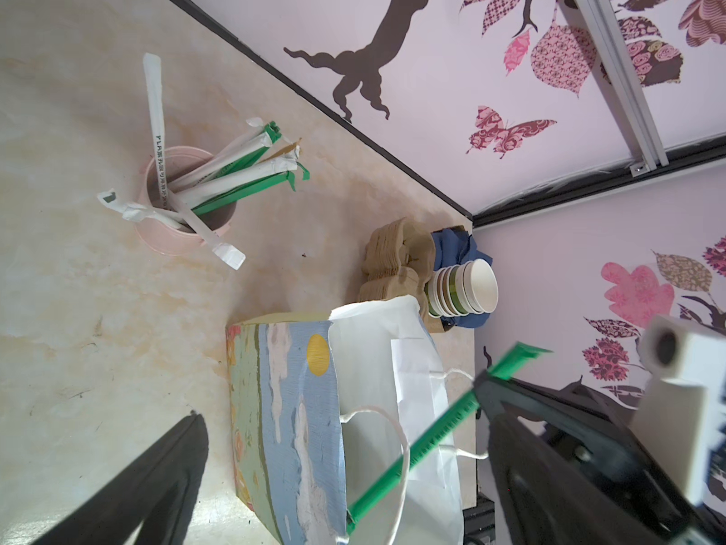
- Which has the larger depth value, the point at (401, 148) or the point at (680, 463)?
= point at (401, 148)
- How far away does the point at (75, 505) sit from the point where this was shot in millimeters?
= 303
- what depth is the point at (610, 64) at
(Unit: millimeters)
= 495
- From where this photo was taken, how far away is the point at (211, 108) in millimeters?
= 452
